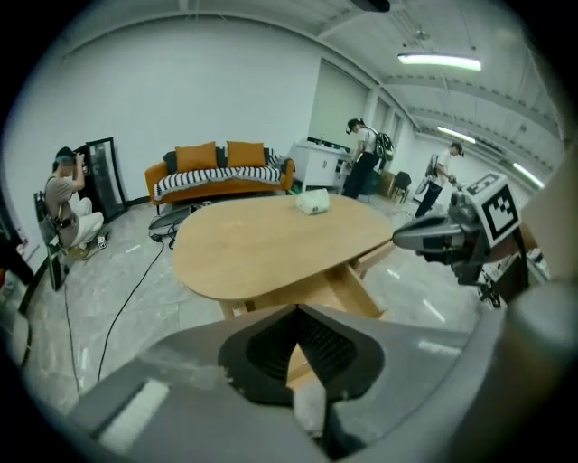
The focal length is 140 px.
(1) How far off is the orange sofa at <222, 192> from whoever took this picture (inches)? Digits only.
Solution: 54.6
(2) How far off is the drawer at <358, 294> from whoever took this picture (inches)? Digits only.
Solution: 14.5
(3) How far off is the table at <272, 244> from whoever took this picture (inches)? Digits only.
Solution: 15.3
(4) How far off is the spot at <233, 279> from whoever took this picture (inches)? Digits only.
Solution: 10.8
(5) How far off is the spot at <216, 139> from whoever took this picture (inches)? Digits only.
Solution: 57.2
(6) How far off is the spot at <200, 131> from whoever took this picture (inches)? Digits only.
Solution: 50.7
